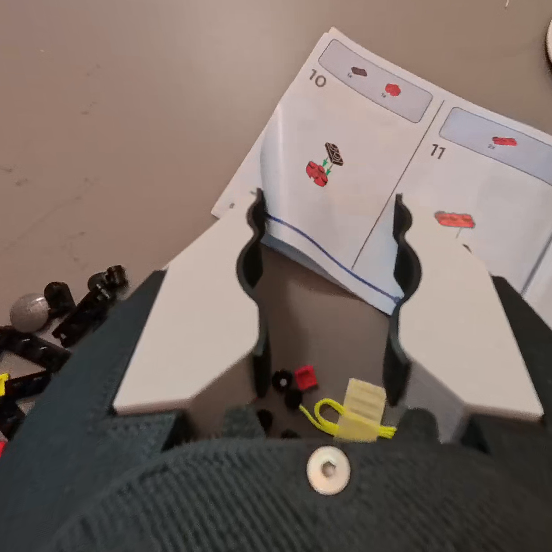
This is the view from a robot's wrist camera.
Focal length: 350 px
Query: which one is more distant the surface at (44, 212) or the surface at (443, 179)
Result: The surface at (44, 212)
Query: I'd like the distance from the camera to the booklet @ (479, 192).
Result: 0.138 meters
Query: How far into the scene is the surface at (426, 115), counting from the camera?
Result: 0.144 meters
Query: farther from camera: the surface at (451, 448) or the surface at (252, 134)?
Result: The surface at (252, 134)
